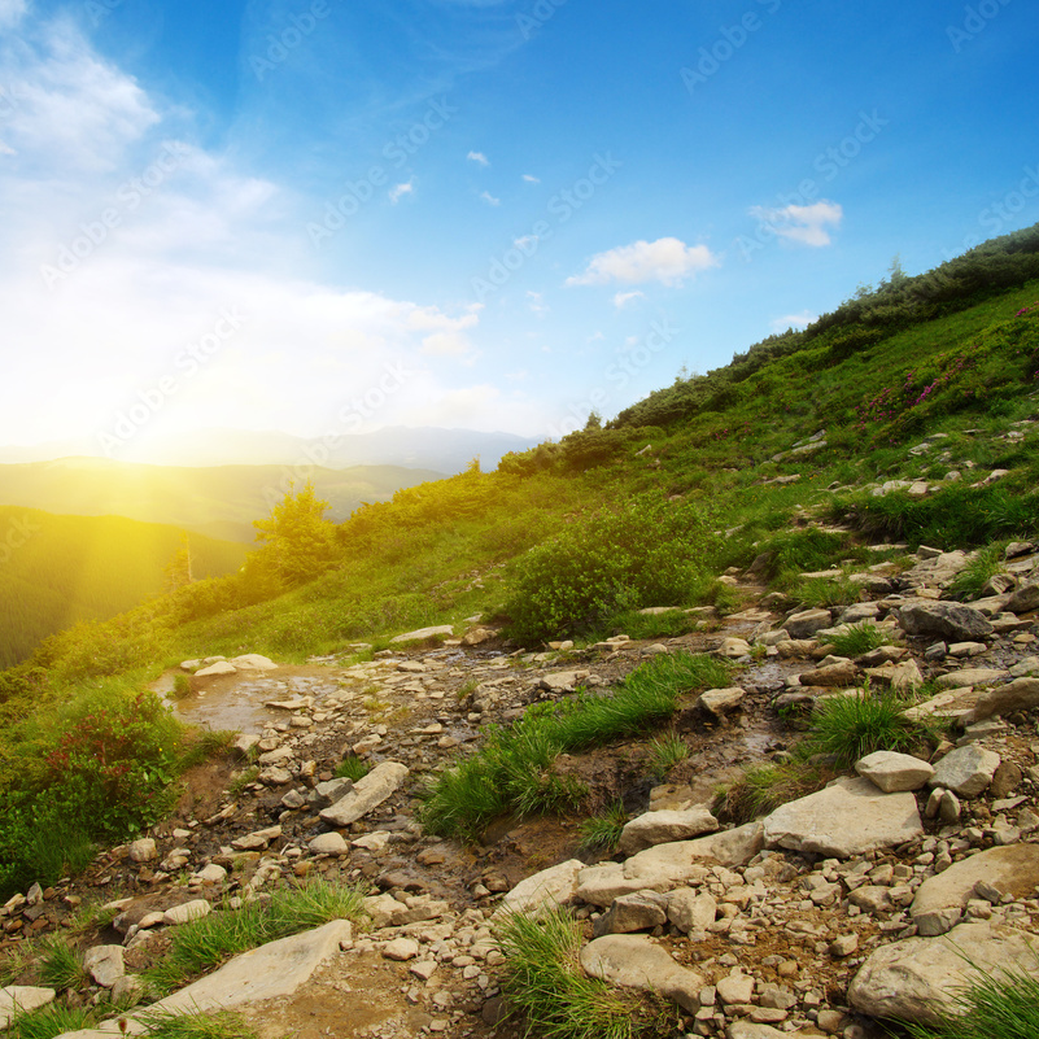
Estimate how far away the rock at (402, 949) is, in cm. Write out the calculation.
Opposite edges: (381, 949), (419, 949)
True size ≈ 21.1 cm
Size in the image = 419 − 381 = 38 px
Focal length ≈ 580 px
Depth = focal length × true size / size in the image = 580 × 21.1 / 38 = 322.1 cm
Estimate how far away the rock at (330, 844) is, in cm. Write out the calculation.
Opposite edges: (307, 845), (348, 849)
True size ≈ 35.4 cm
Size in the image = √((348 − 307)² + (849 − 845)²) = 41 px
Depth = focal length × true size / size in the image = 580 × 35.4 / 41 = 500.8 cm
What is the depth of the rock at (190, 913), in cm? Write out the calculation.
Opposite edges: (163, 920), (209, 904)
True size ≈ 36.2 cm
Size in the image = √((209 − 163)² + (920 − 904)²) = 49 px
Depth = focal length × true size / size in the image = 580 × 36.2 / 49 = 428.5 cm
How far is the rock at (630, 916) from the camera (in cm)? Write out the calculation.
Opposite edges: (594, 919), (667, 905)
True size ≈ 35.5 cm
Size in the image = √((667 − 594)² + (919 − 905)²) = 74 px
Depth = focal length × true size / size in the image = 580 × 35.5 / 74 = 278.2 cm
